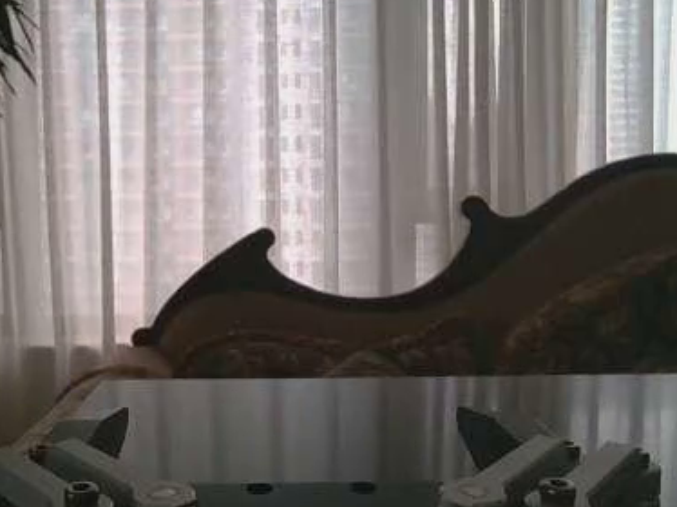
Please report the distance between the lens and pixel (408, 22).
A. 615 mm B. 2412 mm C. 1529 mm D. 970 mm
B
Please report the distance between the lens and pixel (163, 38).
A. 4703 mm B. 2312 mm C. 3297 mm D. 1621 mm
B
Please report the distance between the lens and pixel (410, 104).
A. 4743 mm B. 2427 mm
B
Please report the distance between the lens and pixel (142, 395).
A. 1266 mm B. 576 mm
B
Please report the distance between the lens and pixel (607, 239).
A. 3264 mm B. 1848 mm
B
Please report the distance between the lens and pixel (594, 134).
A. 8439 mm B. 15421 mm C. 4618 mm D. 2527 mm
D
